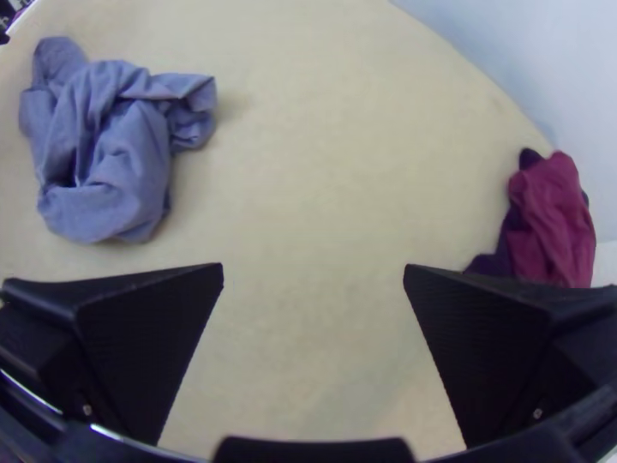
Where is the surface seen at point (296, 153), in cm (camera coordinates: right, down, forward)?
(-1.3, -8.7, 32.2)

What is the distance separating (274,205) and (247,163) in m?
0.056

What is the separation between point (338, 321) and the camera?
0.313 m

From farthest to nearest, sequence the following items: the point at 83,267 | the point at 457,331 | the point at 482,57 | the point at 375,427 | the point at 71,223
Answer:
the point at 482,57, the point at 375,427, the point at 83,267, the point at 71,223, the point at 457,331

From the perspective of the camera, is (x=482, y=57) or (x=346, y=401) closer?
(x=346, y=401)

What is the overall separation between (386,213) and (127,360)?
309mm

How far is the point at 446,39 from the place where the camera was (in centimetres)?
40.6

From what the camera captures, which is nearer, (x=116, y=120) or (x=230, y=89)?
(x=116, y=120)

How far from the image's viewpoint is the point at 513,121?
0.371 m

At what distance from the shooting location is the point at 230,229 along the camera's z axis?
30.6 cm

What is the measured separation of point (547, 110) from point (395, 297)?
0.465 m

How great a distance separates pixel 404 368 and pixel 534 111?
51.5cm

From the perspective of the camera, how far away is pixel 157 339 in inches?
2.64

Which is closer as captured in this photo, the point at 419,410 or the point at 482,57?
the point at 419,410

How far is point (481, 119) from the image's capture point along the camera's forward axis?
0.360m

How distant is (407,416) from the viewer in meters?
0.313

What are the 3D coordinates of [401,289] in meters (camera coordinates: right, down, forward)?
(0.106, 0.069, 0.325)

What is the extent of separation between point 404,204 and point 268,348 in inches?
8.85

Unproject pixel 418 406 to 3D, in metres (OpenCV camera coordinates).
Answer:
(0.139, 0.234, 0.316)

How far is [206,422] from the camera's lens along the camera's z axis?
0.934 feet

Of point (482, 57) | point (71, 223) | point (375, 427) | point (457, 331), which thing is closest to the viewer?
point (457, 331)

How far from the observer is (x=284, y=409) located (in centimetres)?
29.8

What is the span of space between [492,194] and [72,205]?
509 millimetres
